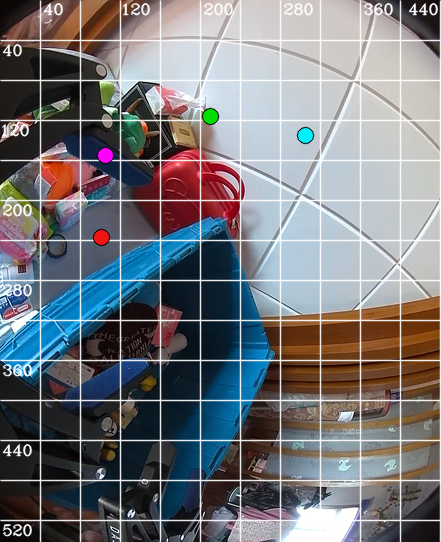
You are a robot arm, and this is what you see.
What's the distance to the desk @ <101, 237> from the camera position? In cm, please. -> Around 49.7 cm.
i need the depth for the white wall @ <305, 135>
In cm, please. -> Around 45.3 cm.
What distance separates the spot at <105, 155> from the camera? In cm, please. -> Around 7.2 cm.
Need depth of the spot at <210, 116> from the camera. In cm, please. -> Around 53.1 cm.
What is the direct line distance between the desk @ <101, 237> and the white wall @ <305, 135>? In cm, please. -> Around 63.2 cm.
